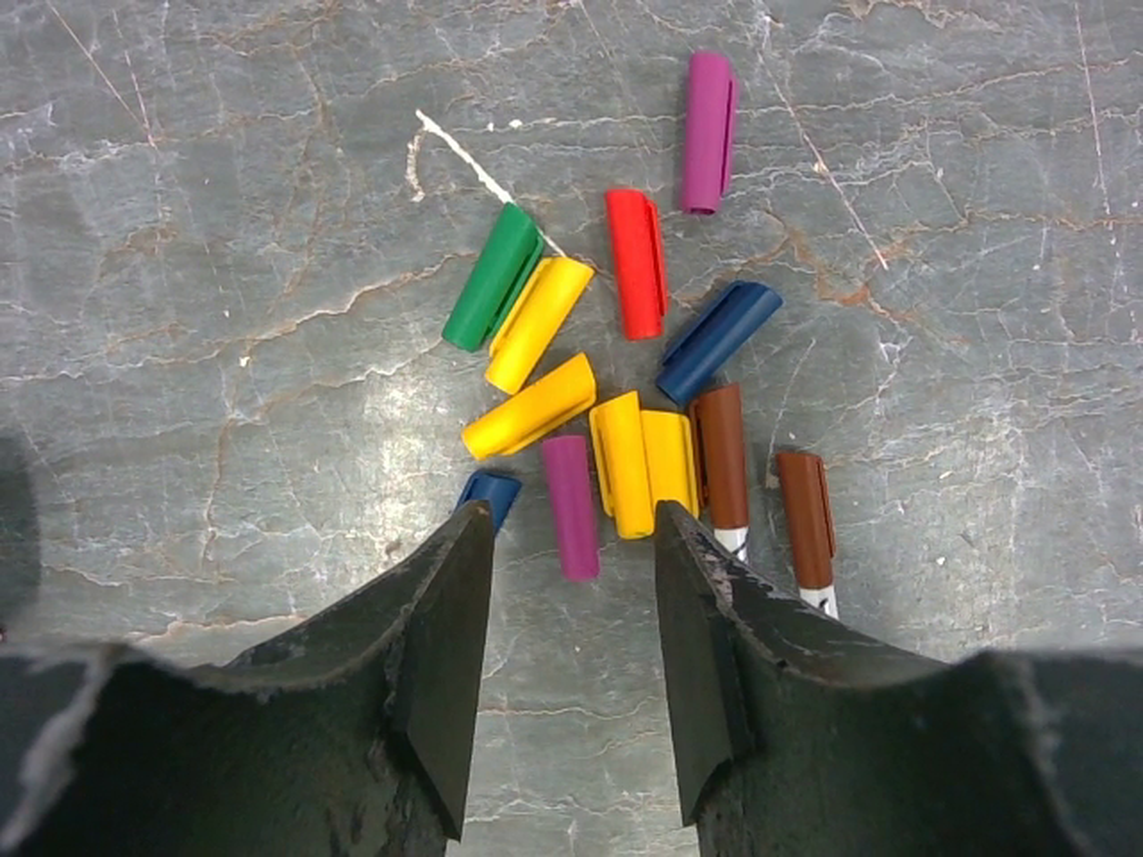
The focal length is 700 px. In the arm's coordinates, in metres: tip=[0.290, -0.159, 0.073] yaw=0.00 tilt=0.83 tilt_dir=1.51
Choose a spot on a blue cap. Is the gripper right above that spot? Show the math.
Blue cap: at (743, 304)
Spot straight below the gripper: (563, 487)
Gap right in the picture ~ 0.051 m
Gap up in the picture ~ 0.051 m
Picture right, in the arm's axes = (cos(yaw), sin(yaw)) = (cos(0.00), sin(0.00)) = (1.000, 0.000)
Picture up, in the arm's axes = (-sin(yaw), cos(yaw)) = (0.000, 1.000)
Move = gap right * picture right + gap up * picture up = 0.051 * (1.000, 0.000) + 0.051 * (0.000, 1.000) = (0.051, 0.051) m
Target = tip + move = (0.290, -0.159) + (0.051, 0.051) = (0.341, -0.108) m
Length of the move = sqrt(0.051**2 + 0.051**2) = 0.072 m
Lined up (within 0.02 m)? 0.072 >= 0.02, so no
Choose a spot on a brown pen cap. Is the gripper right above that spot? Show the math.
Brown pen cap: at (799, 468)
Spot straight below the gripper: (563, 487)
Gap right in the picture ~ 0.068 m
Gap up in the picture ~ 0.004 m
Picture right, in the arm's axes = (cos(yaw), sin(yaw)) = (cos(0.00), sin(0.00)) = (1.000, 0.000)
Picture up, in the arm's axes = (-sin(yaw), cos(yaw)) = (0.000, 1.000)
Move = gap right * picture right + gap up * picture up = 0.068 * (1.000, 0.000) + 0.004 * (0.000, 1.000) = (0.068, 0.004) m
Target = tip + move = (0.290, -0.159) + (0.068, 0.004) = (0.358, -0.155) m
Length of the move = sqrt(0.068**2 + 0.004**2) = 0.068 m
Lined up (within 0.02 m)? 0.068 >= 0.02, so no
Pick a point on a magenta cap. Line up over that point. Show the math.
Magenta cap: at (711, 90)
Spot straight below the gripper: (563, 487)
Gap right in the picture ~ 0.041 m
Gap up in the picture ~ 0.109 m
Picture right, in the arm's axes = (cos(yaw), sin(yaw)) = (cos(0.00), sin(0.00)) = (1.000, 0.000)
Picture up, in the arm's axes = (-sin(yaw), cos(yaw)) = (0.000, 1.000)
Move = gap right * picture right + gap up * picture up = 0.041 * (1.000, 0.000) + 0.109 * (0.000, 1.000) = (0.041, 0.109) m
Target = tip + move = (0.290, -0.159) + (0.041, 0.109) = (0.331, -0.050) m
Length of the move = sqrt(0.041**2 + 0.109**2) = 0.116 m
Lined up before moving (within 0.02 m)? 0.116 >= 0.02, so no
